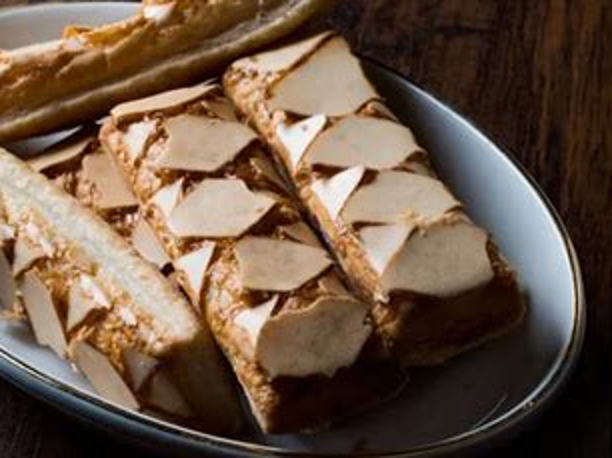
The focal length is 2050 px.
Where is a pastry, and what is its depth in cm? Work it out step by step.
Position in the image: (249, 259)
Opposite edges: (149, 99), (349, 411)
Apparent size = √((349 − 149)² + (411 − 99)²) = 371 px
True size ≈ 8.8 cm
Distance from the camera = focal length × true size / apparent size = 2050 × 8.8 / 371 = 48.6 cm
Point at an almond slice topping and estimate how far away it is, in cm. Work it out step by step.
Position in the image: (363, 145)
Opposite edges: (309, 151), (417, 143)
Apparent size = √((417 − 309)² + (151 − 143)²) = 108 px
True size ≈ 2.7 cm
Distance from the camera = focal length × true size / apparent size = 2050 × 2.7 / 108 = 51.2 cm
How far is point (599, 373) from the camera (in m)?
0.513
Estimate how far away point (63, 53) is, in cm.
53.6
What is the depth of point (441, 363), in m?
0.498
